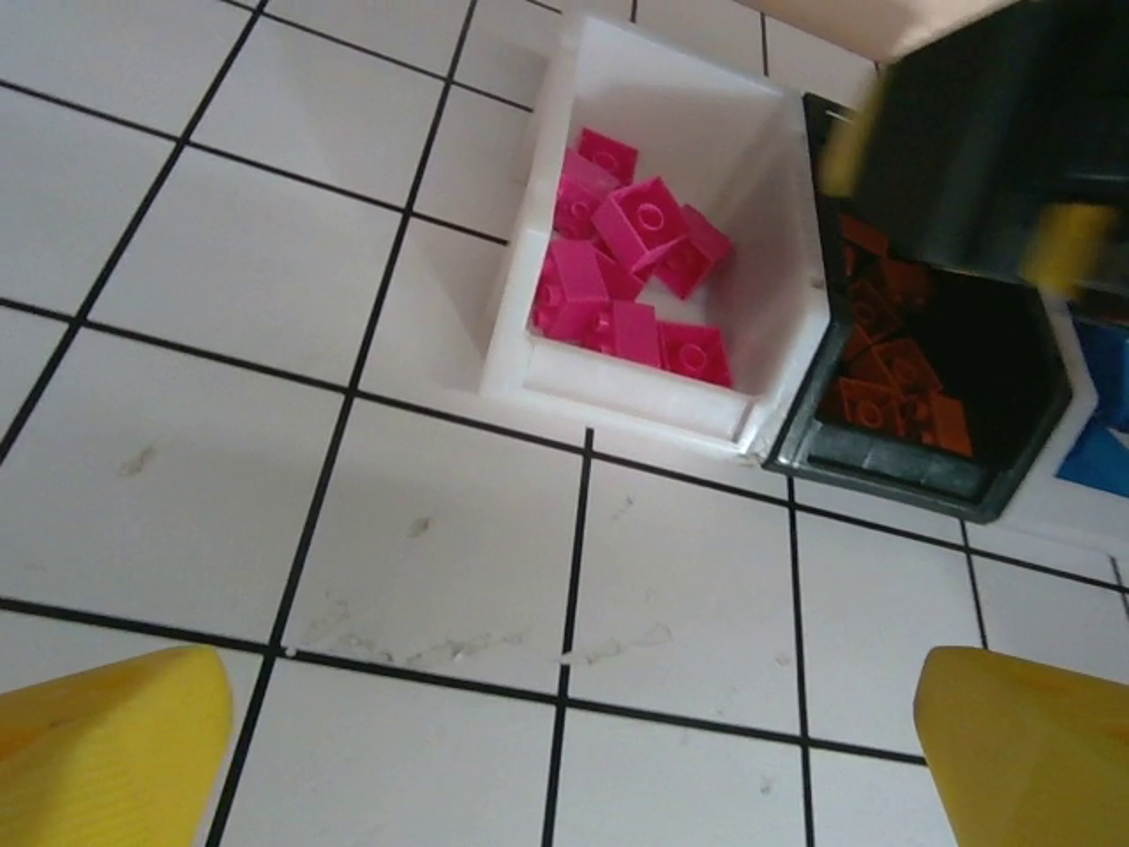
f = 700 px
A box must be placed so both the small orange plastic brick at pixel [868, 404] and the magenta brick at pixel [641, 221] are to its left in the image. Which one should it sit just beside, the small orange plastic brick at pixel [868, 404] or the magenta brick at pixel [641, 221]? the small orange plastic brick
Does moving the small orange plastic brick at pixel [868, 404] to the image centre require decreasing its x-coordinate? yes
